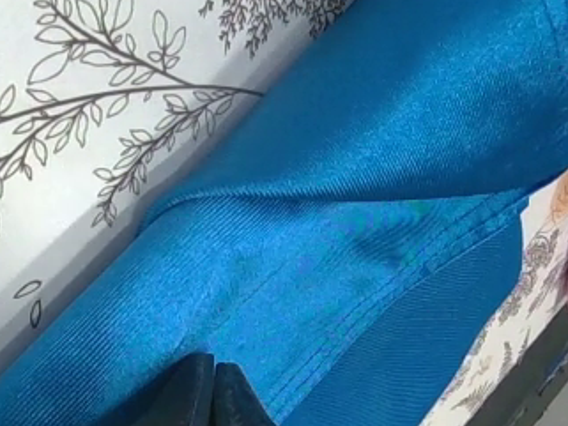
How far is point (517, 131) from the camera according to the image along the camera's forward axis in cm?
15.5

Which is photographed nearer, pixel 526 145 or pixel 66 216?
pixel 66 216

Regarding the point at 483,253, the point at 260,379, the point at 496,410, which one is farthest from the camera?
the point at 496,410

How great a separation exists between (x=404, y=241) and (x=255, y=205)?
0.203 ft

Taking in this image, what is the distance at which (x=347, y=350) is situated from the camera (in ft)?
0.622

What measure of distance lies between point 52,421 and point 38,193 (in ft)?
0.120

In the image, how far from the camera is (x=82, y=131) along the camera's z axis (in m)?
0.105

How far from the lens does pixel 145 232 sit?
4.61 inches

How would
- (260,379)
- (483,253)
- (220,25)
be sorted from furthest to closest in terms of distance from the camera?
(483,253) → (260,379) → (220,25)

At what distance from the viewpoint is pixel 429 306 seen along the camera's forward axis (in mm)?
211

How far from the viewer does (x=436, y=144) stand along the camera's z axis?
0.140m

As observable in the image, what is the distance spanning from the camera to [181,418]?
4.01 inches

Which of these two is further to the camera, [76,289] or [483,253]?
[483,253]

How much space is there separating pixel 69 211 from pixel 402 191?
6.7 centimetres

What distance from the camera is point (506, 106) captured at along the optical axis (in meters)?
0.148

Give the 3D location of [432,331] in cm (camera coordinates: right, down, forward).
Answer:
(4.6, 3.7, 21.8)

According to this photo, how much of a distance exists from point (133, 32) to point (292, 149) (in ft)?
0.110

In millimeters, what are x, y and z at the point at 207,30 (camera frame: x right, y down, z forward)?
(-13, -30, 117)

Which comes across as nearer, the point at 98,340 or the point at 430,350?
the point at 98,340

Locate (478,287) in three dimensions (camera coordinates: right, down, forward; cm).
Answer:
(6.2, 2.4, 22.6)

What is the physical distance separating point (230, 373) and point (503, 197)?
0.100 metres

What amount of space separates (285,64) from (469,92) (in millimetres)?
36

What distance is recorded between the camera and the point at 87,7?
0.323 feet
